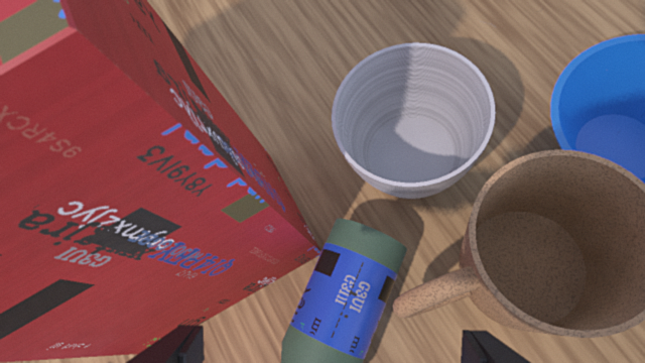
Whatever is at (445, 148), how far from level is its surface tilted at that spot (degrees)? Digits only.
0
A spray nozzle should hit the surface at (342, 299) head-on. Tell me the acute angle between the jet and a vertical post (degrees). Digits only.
8
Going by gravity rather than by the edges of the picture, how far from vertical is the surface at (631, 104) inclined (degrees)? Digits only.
30
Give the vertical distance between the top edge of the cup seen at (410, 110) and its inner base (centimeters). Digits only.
5.9
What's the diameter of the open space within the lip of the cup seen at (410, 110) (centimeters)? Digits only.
7.7
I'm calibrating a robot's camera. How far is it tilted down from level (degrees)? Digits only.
68
